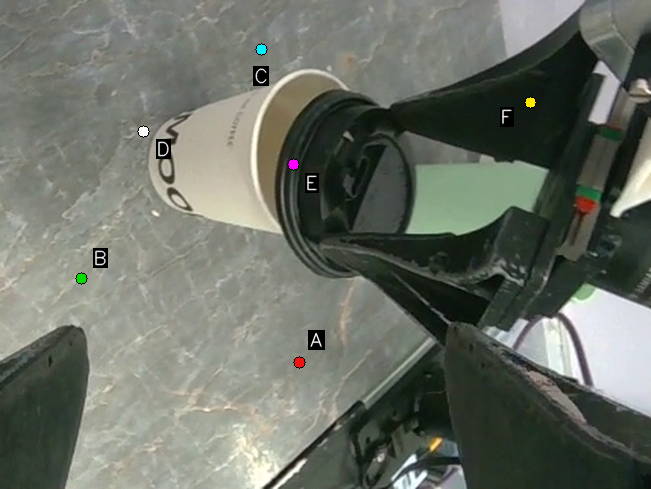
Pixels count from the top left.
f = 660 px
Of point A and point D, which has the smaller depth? point D
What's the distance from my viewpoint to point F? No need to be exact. 28 cm
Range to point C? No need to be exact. 45 cm
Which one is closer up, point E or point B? point E
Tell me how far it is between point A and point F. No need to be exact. 29 cm
